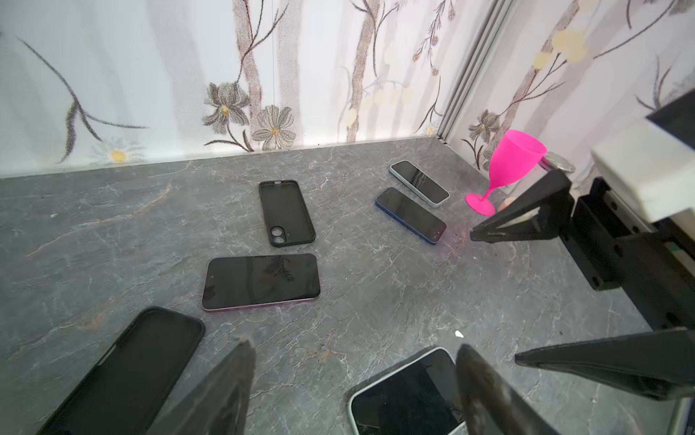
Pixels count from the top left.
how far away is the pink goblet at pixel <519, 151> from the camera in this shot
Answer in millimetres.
about 467 millimetres
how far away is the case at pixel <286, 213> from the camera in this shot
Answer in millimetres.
about 428 millimetres
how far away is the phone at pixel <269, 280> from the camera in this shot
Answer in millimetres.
about 333 millimetres
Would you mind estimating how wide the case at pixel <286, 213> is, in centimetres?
about 7.5 centimetres
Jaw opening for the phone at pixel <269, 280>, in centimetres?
about 6.7 centimetres
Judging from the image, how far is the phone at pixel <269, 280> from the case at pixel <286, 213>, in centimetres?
about 12.8 centimetres
